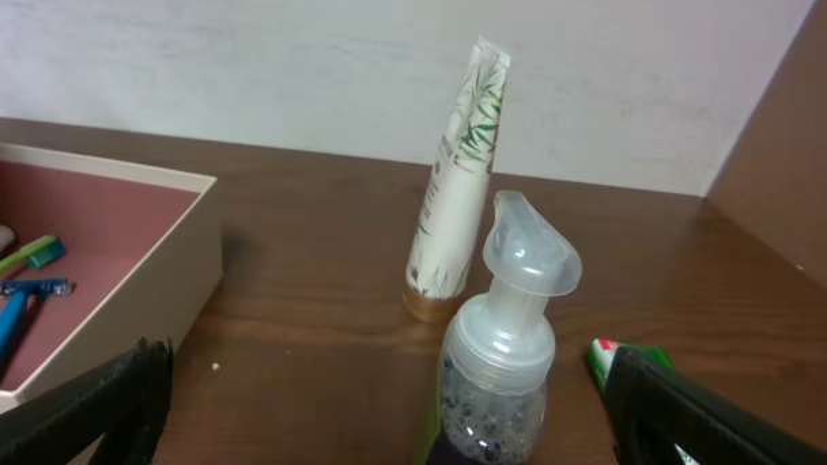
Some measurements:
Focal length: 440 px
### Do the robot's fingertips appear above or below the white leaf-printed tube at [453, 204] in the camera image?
below

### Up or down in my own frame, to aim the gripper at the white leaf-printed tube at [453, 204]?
down

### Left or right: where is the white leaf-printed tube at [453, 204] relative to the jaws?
right

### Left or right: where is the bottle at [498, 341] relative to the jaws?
right

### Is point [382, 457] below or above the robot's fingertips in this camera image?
below

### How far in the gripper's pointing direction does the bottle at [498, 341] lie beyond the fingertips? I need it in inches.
2.4in

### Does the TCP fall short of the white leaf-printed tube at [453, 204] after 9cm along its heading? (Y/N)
Y

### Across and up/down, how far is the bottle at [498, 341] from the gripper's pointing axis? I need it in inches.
1.6in to the right, 1.6in down

